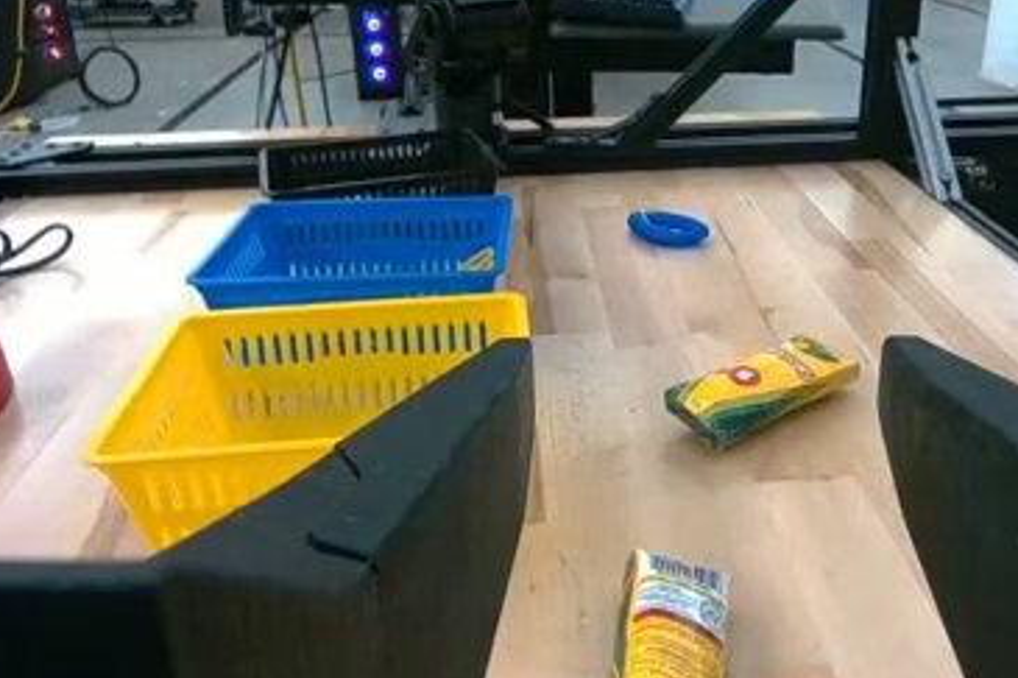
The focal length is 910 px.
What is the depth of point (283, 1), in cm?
114.7
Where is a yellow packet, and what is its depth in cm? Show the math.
Location: (676, 592)
Endpoints: (620, 627), (723, 635)
Size in pixels = √((723 − 620)² + (635 − 627)²) = 103 px
Physical size ≈ 3.2 cm
Depth = focal length × physical size ÷ size in pixels = 910 × 3.2 ÷ 103 = 28.3 cm
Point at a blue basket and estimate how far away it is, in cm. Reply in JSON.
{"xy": [310, 249], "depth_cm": 53.2}
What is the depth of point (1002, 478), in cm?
7.9
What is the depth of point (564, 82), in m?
1.120
